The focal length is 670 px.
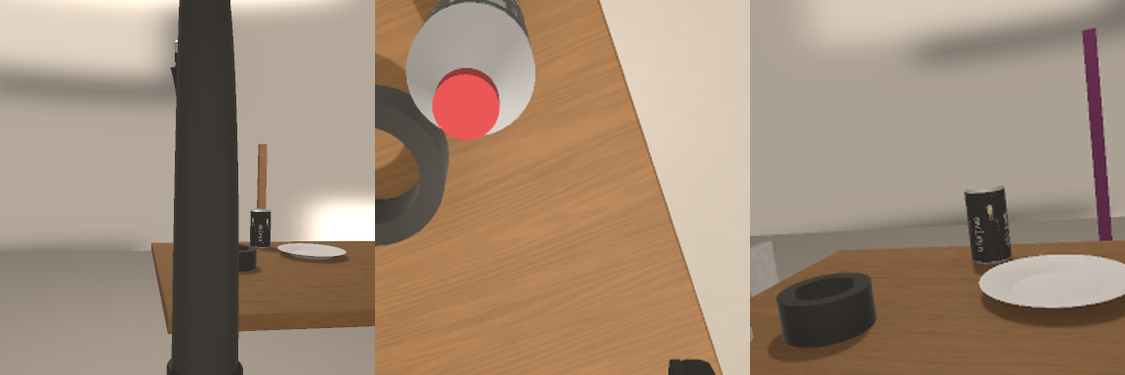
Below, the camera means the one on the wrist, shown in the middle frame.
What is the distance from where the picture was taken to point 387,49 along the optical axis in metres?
0.490

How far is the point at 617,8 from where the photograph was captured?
1353mm

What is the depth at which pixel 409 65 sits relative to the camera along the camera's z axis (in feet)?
1.140

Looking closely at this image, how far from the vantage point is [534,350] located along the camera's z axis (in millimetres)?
605
